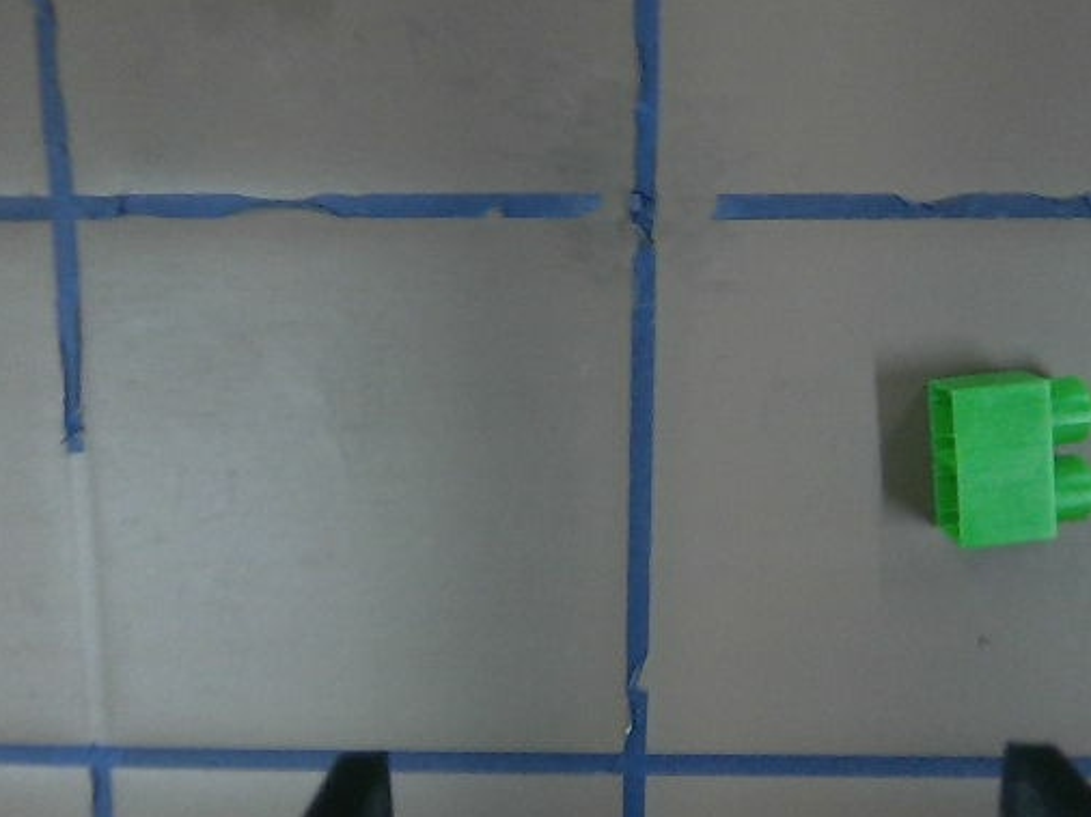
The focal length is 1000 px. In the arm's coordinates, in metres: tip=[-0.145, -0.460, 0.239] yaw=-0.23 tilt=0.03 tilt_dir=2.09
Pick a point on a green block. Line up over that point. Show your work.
Green block: pixel (997, 425)
Spot straight below the gripper: (661, 495)
Offset right in the picture ≈ 0.130 m
Offset up in the picture ≈ 0.028 m
Picture right, in the arm's axes = (cos(yaw), sin(yaw)) = (cos(-0.23), sin(-0.23)) = (0.974, -0.228)
Picture up, in the arm's axes = (-sin(yaw), cos(yaw)) = (0.228, 0.974)
Move = offset right * picture right + offset up * picture up = 0.130 * (0.974, -0.228) + 0.028 * (0.228, 0.974) = (0.133, -0.002) m
New position = tip + move = (-0.145, -0.460) + (0.133, -0.002) = (-0.012, -0.462) m
Length of the move = sqrt(0.133^2 + (-0.002)^2) = 0.133 m
Lined up already (within 0.02 m)? 0.133 >= 0.02, so no
